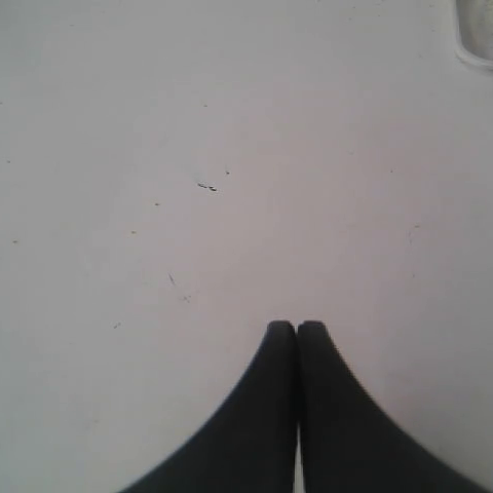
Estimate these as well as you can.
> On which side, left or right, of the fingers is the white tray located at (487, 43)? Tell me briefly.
Right, I think.
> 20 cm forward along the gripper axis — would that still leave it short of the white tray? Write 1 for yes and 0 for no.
1
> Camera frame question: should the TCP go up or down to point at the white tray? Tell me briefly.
Move the hand up.
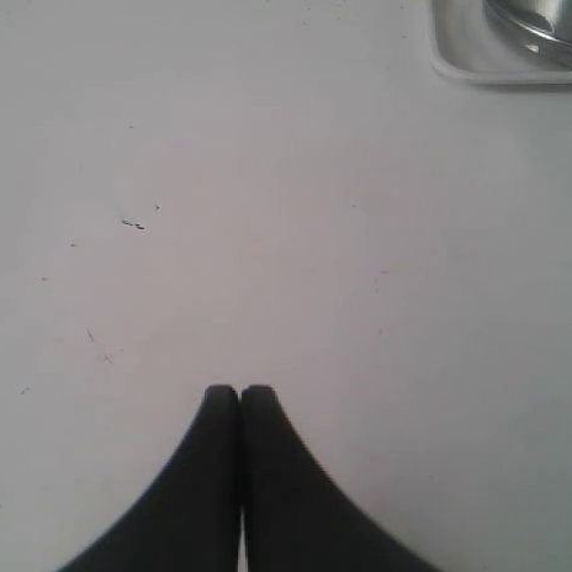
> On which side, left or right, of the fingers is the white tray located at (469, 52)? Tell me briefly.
Right, I think.
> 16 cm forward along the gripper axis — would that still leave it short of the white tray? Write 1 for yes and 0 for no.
1
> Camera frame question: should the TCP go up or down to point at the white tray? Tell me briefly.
Move the hand up.
